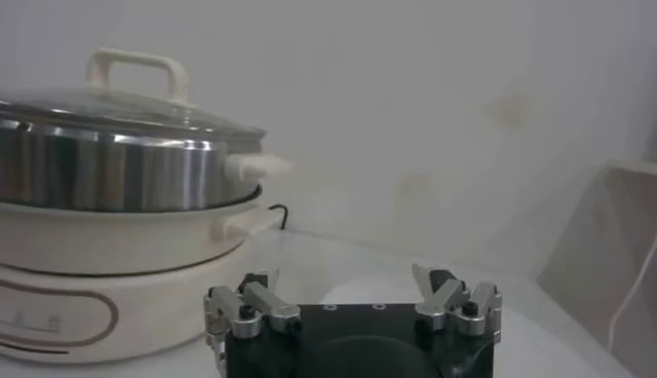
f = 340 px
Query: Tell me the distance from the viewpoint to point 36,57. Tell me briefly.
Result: Roughly 764 mm.
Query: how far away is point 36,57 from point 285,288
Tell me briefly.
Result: About 802 mm.
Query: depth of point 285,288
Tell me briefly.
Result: Close to 497 mm.
